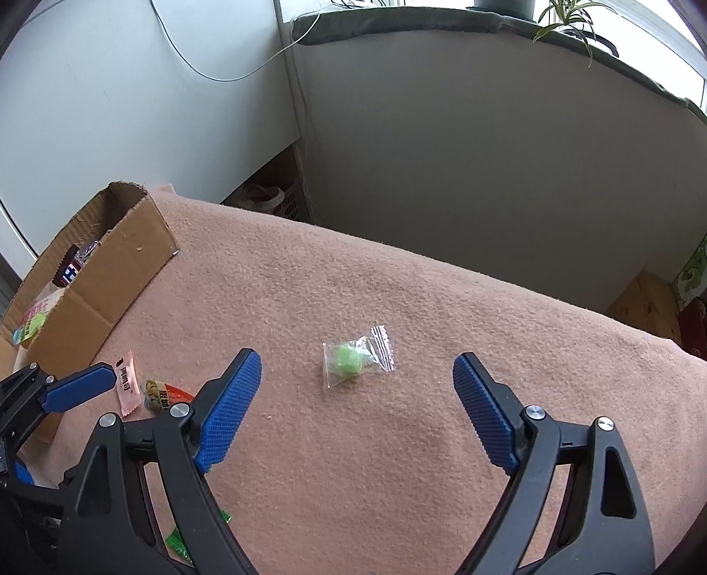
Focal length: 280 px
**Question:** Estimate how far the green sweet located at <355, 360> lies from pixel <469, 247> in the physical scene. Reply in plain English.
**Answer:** About 61.7cm, straight-line.

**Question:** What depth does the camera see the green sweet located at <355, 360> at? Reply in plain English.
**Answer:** The camera is 13.6cm from the green sweet located at <355, 360>.

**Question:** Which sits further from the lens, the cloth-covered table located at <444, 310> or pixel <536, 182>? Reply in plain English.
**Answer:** The more distant is pixel <536, 182>.

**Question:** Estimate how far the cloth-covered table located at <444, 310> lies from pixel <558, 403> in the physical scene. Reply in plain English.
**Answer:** Straight line: 9.1cm.

